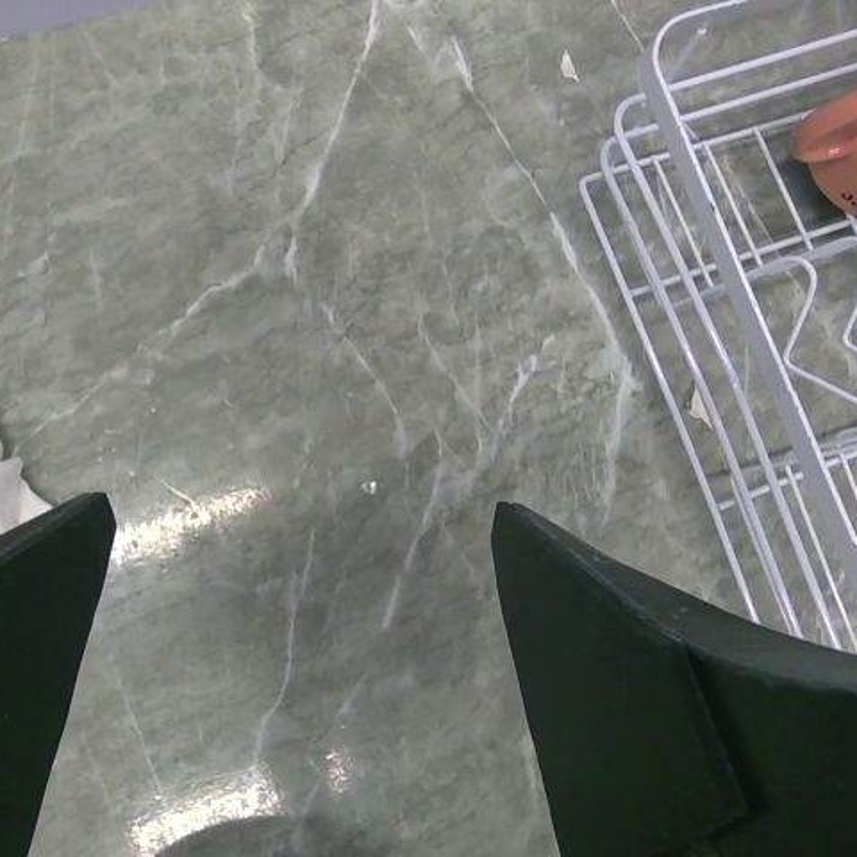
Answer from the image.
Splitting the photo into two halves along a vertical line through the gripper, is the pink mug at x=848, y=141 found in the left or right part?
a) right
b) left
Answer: a
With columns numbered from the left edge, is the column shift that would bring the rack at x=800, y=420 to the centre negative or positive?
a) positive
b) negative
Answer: b
